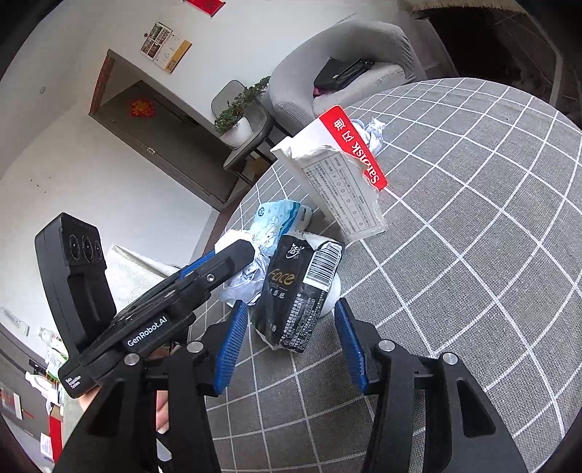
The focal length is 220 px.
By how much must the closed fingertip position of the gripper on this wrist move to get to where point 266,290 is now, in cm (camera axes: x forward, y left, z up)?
(1.1, 1.6, 0.8)

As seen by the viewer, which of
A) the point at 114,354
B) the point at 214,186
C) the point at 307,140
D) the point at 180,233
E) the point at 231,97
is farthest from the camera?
the point at 214,186

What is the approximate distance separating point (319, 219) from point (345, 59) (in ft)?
4.25

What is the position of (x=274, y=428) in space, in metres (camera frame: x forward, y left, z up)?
(0.112, 0.011, -0.122)

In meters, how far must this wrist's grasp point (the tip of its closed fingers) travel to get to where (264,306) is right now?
0.02

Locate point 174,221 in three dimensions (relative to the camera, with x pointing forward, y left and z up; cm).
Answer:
(204.8, 117.9, 24.4)

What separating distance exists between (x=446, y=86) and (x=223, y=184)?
2664 millimetres

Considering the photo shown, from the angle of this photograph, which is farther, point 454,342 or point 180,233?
point 180,233

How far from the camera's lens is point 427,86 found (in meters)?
0.18

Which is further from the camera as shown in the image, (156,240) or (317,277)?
(156,240)

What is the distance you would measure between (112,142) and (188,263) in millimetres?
1596

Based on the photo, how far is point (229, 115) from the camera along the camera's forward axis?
1.12m

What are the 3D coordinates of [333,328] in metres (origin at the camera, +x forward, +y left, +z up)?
(0.131, -0.027, -0.051)

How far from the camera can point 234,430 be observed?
0.13 metres

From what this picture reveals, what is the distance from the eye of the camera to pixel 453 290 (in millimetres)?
89

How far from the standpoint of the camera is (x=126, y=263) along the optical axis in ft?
1.92

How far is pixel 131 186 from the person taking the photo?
173.9 centimetres

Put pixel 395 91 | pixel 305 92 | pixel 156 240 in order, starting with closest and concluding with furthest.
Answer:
pixel 395 91, pixel 305 92, pixel 156 240

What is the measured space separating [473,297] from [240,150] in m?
1.42

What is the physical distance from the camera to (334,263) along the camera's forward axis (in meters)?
0.13

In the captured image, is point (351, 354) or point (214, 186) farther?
point (214, 186)

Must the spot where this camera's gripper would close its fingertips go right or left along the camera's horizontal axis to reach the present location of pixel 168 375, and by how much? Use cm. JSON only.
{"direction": "left", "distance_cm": 4.1}

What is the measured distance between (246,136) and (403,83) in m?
1.01

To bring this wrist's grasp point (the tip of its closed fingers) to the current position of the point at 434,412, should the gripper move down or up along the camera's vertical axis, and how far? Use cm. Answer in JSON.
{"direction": "down", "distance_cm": 1.9}

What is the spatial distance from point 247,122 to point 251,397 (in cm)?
152.7

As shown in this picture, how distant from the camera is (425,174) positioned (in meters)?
0.14

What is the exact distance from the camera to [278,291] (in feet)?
0.42
